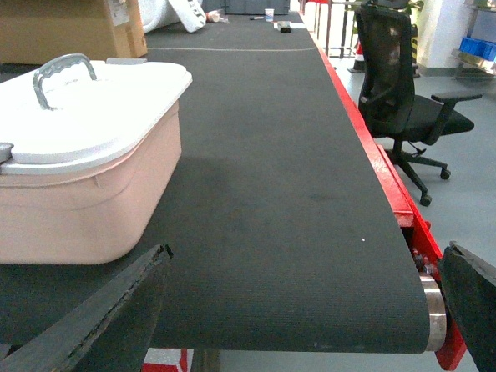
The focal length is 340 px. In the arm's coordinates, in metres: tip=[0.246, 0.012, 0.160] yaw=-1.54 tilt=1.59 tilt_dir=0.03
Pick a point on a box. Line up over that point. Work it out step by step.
Box: pixel (83, 196)
Where the gripper would land: below the image
Error right in the image ≈ -0.184 m
Error up in the image ≈ 0.179 m
Image right, in the arm's axes = (cos(yaw), sin(yaw)) = (cos(-1.54), sin(-1.54)) = (0.031, -1.000)
Image up, in the arm's axes = (-sin(yaw), cos(yaw)) = (1.000, 0.031)
Move = error right × image right + error up × image up = -0.184 × (0.031, -1.000) + 0.179 × (1.000, 0.031) = (0.173, 0.190) m
New position = tip + move = (0.246, 0.012) + (0.173, 0.190) = (0.419, 0.202) m
Length of the move = √(0.173² + 0.190²) = 0.257 m
Already lined up (within 0.02 m)? 0.257 ≥ 0.02, so no
